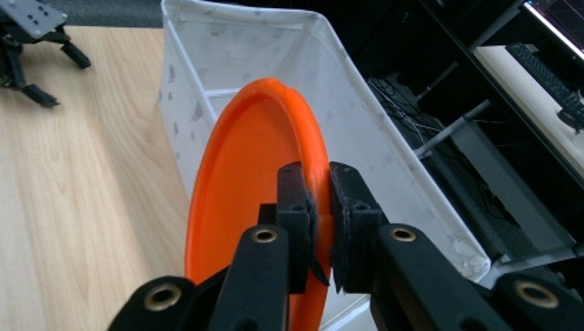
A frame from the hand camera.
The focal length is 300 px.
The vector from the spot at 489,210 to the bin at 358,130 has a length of 1823 mm.
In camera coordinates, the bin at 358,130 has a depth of 514 mm.
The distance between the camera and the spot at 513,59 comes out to 1176 mm.
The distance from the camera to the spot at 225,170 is 227 mm.
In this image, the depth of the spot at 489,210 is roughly 1891 mm.
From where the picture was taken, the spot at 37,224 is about 366 mm away.
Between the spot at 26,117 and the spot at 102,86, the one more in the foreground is the spot at 26,117.
